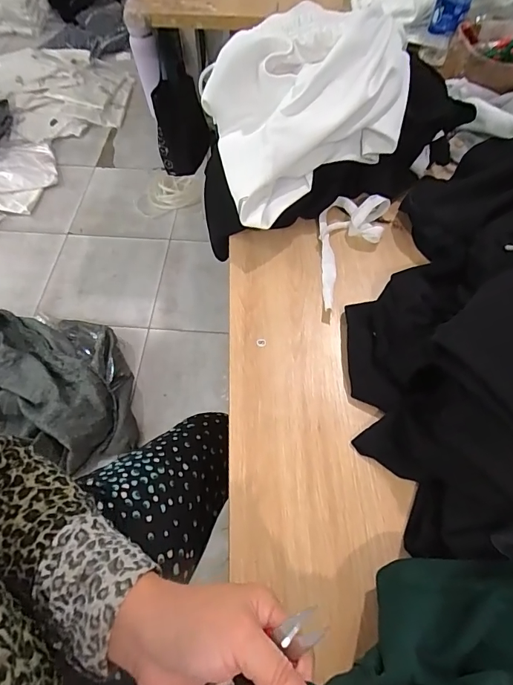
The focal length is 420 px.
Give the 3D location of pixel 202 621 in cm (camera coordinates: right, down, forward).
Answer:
(-3.2, 16.2, 24.6)

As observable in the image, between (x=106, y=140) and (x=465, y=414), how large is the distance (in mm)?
1916

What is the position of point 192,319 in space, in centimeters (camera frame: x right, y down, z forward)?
(-21.2, -7.6, 138.3)

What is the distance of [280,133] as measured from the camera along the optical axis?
1.726ft

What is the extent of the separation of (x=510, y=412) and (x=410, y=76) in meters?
0.50

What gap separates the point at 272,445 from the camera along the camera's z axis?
1.479 feet

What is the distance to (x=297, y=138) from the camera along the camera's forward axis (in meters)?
0.53

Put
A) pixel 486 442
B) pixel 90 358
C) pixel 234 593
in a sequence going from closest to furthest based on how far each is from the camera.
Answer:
pixel 234 593, pixel 486 442, pixel 90 358

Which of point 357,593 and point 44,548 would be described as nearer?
point 44,548

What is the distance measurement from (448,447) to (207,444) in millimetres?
334

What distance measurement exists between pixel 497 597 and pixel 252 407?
27.0 cm

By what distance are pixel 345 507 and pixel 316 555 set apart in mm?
53

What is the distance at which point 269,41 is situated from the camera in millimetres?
555

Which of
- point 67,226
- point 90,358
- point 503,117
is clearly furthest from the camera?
point 67,226

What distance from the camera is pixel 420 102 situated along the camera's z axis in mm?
589

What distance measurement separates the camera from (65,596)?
274 millimetres

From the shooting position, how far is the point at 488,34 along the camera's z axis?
749 mm

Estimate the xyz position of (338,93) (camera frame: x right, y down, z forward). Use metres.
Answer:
(0.109, -0.330, 0.547)

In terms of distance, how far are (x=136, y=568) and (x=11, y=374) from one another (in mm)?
1115

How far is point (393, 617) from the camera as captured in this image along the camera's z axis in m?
0.33

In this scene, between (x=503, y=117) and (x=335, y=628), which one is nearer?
(x=335, y=628)

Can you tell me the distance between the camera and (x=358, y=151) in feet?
1.88

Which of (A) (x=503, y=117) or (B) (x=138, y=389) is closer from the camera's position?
(A) (x=503, y=117)
